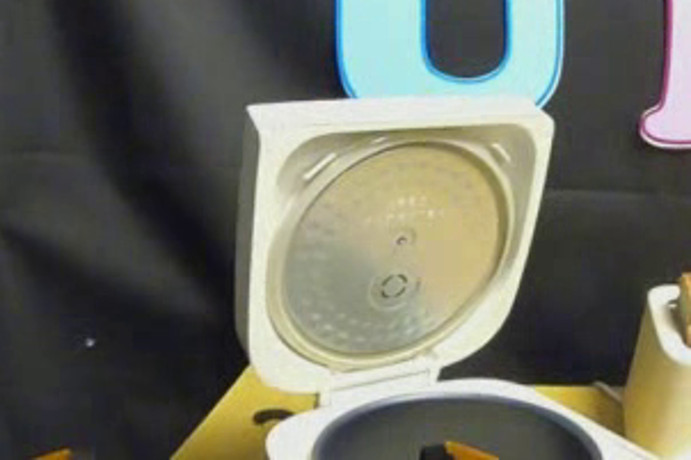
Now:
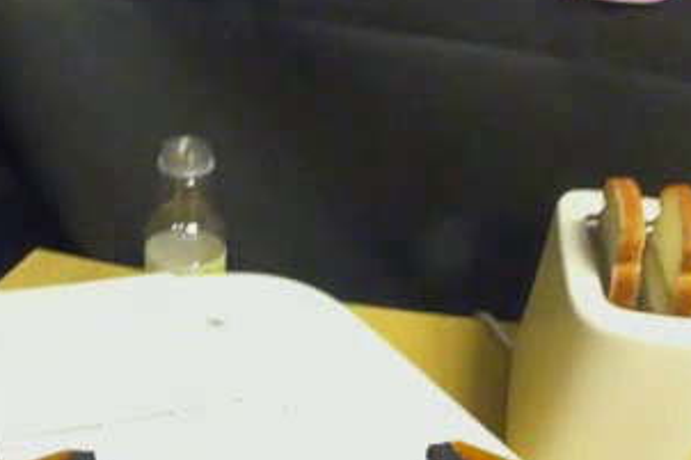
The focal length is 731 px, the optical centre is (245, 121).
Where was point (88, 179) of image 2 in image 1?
hidden
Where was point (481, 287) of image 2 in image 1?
[595, 365]
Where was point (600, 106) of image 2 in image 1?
[673, 225]
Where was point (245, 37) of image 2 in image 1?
hidden
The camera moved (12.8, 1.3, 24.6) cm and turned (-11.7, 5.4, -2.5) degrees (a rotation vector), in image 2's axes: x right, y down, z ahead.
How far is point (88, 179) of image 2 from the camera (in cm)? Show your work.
Same point in image 1: hidden, so can't triangulate
Depth: about 70.1 cm
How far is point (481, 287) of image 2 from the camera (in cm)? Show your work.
Same point in image 1: (595, 365)
Lens distortion: too large to triangulate
Depth: about 66.9 cm
